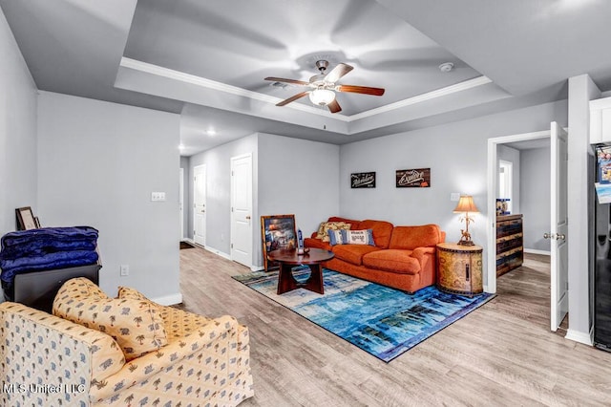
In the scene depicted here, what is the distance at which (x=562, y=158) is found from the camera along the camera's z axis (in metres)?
3.02

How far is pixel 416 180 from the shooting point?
478cm

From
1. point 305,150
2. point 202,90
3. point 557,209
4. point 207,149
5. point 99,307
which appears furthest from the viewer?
point 207,149

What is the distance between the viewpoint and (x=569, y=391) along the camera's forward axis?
195 cm

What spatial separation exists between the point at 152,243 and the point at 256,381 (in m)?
2.28

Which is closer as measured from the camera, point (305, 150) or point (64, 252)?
point (64, 252)

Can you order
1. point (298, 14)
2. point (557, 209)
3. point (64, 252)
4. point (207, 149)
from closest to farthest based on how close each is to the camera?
1. point (64, 252)
2. point (298, 14)
3. point (557, 209)
4. point (207, 149)

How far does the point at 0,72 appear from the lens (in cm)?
170

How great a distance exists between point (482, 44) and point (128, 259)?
4.04 m

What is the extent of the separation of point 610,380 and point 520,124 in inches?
109

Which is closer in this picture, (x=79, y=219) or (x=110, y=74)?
(x=110, y=74)

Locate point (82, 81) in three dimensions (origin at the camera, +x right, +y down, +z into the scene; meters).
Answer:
(-2.08, -1.14, 2.72)

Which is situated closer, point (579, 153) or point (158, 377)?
point (158, 377)

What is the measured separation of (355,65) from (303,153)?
103 inches

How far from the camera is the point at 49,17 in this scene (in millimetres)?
1771

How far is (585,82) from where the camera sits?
103 inches

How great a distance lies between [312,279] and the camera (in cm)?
395

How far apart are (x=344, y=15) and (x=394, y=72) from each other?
1.22 metres

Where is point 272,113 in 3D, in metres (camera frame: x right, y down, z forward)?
(-0.47, -1.28, 4.14)

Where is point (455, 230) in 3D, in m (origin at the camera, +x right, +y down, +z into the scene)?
(2.22, 0.40, 4.32)

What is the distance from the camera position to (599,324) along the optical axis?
247 centimetres

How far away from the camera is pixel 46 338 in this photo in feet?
4.27

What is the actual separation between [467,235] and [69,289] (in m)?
4.26
